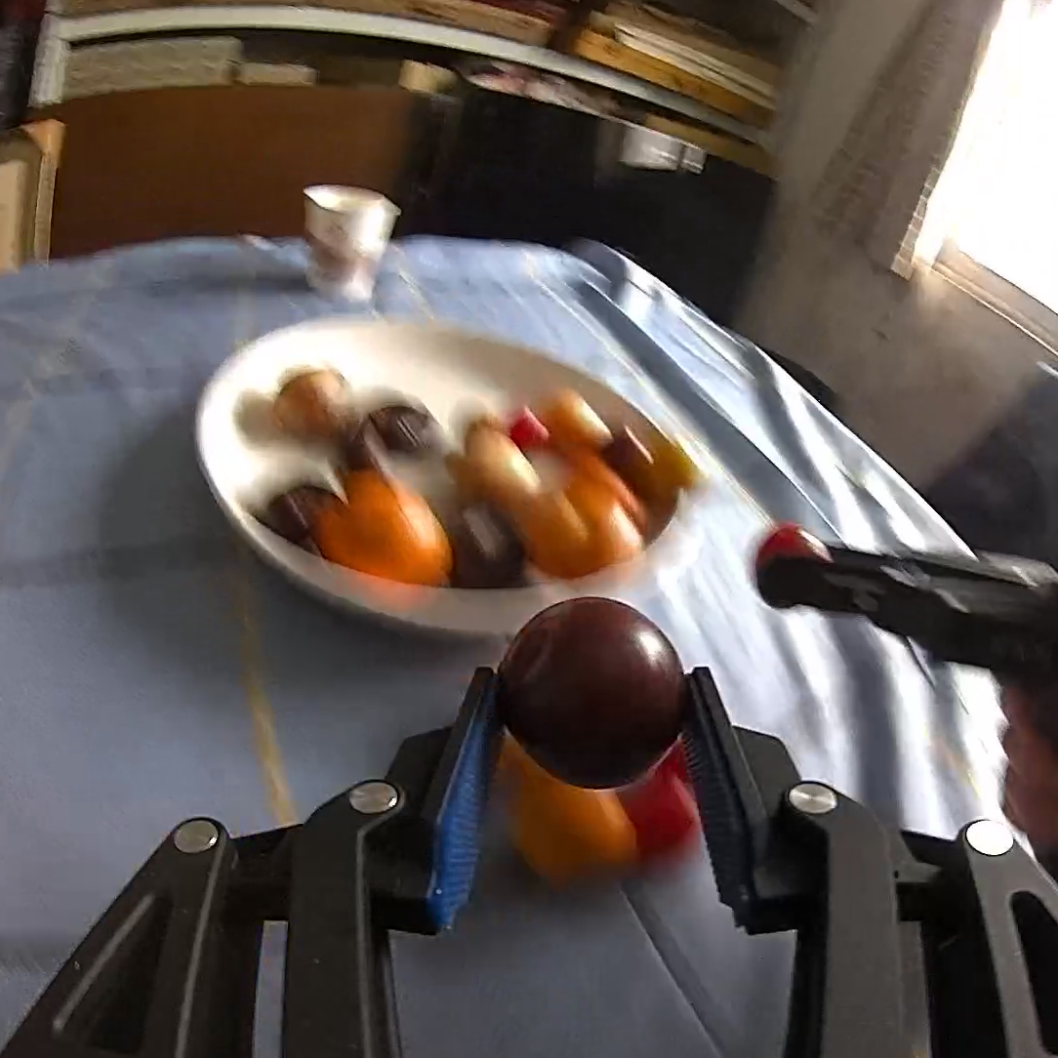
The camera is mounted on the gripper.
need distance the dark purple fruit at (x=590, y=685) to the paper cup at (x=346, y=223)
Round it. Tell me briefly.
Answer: Around 46 centimetres.
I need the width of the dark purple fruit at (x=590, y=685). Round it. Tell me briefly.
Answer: 4 centimetres, roughly.
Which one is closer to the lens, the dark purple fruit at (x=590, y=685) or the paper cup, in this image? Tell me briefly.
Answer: The dark purple fruit is in front.
